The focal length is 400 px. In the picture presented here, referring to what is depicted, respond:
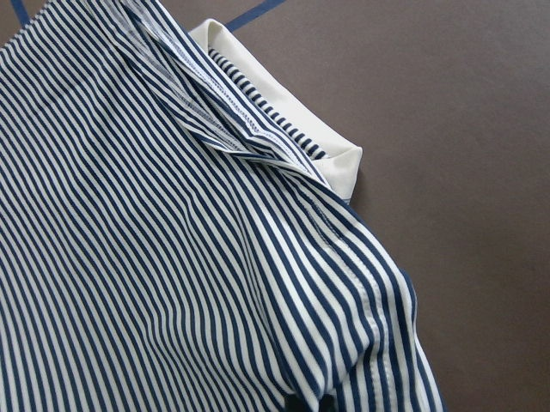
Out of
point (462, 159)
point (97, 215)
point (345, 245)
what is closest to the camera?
point (345, 245)

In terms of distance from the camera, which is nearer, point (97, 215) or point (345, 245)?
point (345, 245)

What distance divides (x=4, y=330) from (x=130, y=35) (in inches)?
10.20

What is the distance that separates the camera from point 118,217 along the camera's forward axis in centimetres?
30.0

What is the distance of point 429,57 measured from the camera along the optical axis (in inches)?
12.03

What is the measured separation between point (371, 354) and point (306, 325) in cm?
4.0

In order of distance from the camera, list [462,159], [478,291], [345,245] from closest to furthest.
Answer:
[345,245], [478,291], [462,159]

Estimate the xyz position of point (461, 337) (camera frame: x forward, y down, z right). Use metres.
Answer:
(0.256, 0.086, 0.120)

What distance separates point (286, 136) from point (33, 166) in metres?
0.21

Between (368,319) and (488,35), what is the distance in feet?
0.78

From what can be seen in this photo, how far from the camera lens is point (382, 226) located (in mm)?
281

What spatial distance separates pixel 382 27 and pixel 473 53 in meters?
0.07

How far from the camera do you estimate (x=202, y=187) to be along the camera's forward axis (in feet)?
0.91

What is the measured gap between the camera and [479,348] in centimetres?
25.3

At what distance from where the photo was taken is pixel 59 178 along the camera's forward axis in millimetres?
318

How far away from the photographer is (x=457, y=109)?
11.53 inches

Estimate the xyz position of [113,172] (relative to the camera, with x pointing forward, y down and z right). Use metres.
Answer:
(0.306, -0.024, -0.125)

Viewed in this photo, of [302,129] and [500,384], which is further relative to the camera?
[302,129]

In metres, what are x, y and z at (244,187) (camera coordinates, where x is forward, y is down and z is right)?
(0.262, -0.011, -0.021)

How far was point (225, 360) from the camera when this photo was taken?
23.8 cm

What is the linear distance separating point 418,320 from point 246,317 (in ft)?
0.38

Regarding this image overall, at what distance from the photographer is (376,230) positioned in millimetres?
281
